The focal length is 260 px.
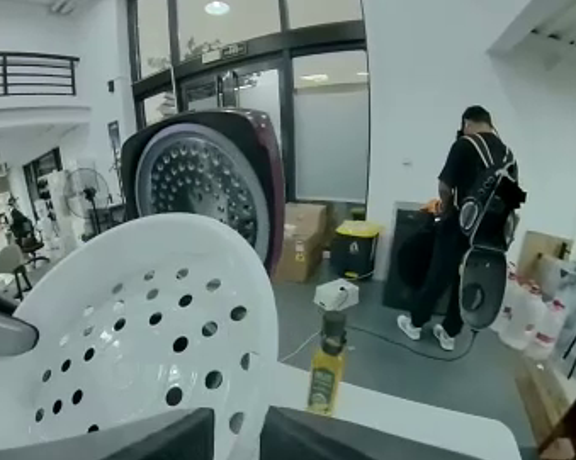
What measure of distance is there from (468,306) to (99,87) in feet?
17.664

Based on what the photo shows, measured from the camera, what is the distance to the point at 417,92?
7.836ft

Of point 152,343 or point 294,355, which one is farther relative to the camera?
point 294,355

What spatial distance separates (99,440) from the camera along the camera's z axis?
0.047 metres

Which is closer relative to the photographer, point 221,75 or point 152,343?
point 152,343

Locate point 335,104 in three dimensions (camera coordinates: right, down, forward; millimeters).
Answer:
(563, -1431, 2912)

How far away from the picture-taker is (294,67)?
2.952m

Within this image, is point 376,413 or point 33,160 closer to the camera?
point 376,413

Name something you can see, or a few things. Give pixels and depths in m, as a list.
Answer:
- tray (143,328): 0.142 m

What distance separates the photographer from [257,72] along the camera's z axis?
10.077 ft

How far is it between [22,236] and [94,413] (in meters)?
6.116

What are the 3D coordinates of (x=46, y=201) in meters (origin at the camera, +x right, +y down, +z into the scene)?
(-5.119, -0.882, 4.167)

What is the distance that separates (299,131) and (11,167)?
654.4cm

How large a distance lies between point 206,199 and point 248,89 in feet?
11.049

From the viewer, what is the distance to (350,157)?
297.4 centimetres

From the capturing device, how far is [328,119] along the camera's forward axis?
2.976 meters

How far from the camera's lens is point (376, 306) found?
2.150 m

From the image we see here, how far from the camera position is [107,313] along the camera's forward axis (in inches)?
6.01
